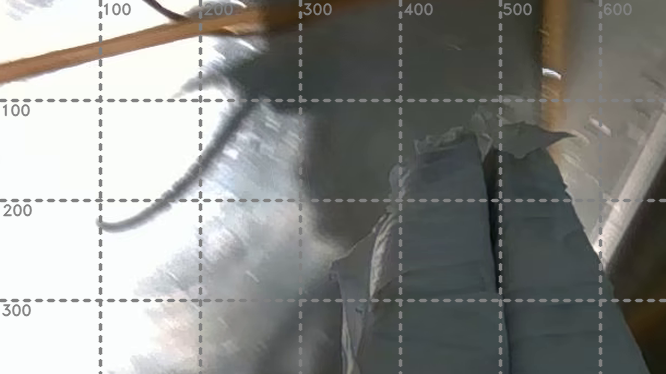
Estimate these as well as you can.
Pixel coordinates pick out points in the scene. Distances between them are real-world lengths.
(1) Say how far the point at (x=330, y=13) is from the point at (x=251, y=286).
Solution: The point at (x=330, y=13) and the point at (x=251, y=286) sit about 129 mm from each other.
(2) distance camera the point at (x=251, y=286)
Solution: From the lens, the point at (x=251, y=286) is about 331 mm away.
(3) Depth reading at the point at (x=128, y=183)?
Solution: The point at (x=128, y=183) lies at roughly 319 mm from the camera.
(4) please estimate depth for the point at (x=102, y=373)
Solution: In camera coordinates, the point at (x=102, y=373) has a depth of 330 mm.
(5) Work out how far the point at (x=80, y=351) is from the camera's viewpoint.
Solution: The scene depth at the point at (x=80, y=351) is 328 mm.
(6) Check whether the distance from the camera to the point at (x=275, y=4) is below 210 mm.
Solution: No
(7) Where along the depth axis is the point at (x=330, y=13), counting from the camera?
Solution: Measured from the camera, the point at (x=330, y=13) is 317 mm away.
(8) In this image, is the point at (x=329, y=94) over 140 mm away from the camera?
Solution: Yes
